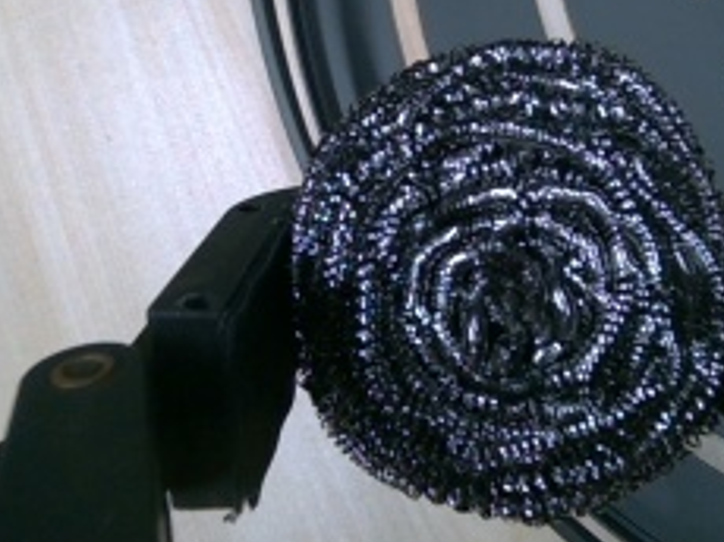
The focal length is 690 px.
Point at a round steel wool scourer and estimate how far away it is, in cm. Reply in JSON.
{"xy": [517, 256], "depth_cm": 6.5}
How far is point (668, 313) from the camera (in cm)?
6.4
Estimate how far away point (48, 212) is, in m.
0.207
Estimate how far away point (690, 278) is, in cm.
6.5
